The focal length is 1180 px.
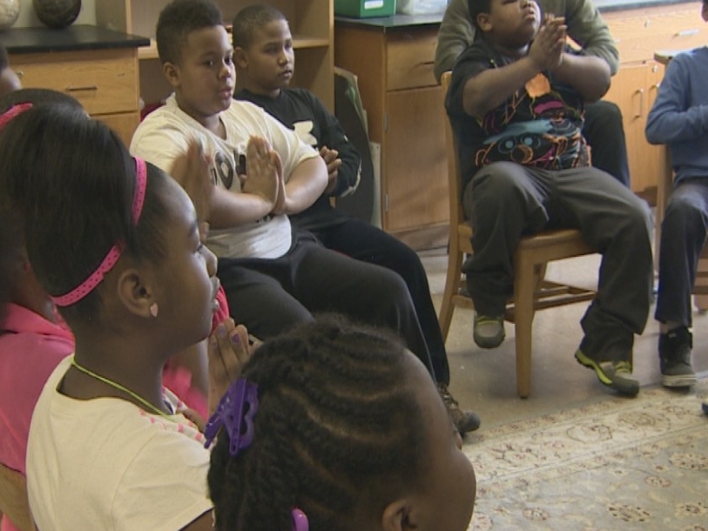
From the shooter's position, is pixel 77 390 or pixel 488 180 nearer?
pixel 77 390

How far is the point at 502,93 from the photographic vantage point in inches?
126

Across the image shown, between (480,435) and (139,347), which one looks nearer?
(139,347)

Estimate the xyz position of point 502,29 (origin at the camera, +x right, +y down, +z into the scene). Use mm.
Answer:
(412, -660, 3310)

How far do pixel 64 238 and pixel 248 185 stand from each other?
1399 millimetres

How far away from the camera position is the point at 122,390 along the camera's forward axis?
121 centimetres

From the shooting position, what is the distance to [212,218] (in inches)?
98.1

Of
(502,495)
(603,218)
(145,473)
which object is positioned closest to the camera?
(145,473)

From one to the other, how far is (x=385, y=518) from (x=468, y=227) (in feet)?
7.97

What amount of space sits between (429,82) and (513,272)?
139 cm

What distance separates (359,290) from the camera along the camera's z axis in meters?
2.72

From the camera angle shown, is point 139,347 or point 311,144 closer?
point 139,347

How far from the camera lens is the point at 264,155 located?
255 cm

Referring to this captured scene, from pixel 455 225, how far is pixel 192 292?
7.17 ft

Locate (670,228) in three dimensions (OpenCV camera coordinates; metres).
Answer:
(0.85, -0.10, 3.23)

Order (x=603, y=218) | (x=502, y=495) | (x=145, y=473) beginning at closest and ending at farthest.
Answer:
(x=145, y=473), (x=502, y=495), (x=603, y=218)

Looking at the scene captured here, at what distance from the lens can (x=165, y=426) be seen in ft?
3.79

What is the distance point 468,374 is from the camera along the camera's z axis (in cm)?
340

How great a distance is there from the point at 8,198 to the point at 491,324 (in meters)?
2.20

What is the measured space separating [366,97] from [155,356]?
3.26 meters

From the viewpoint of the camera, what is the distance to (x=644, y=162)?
16.3ft

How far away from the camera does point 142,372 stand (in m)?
1.25

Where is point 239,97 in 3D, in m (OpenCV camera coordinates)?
(-0.30, -0.44, 3.05)
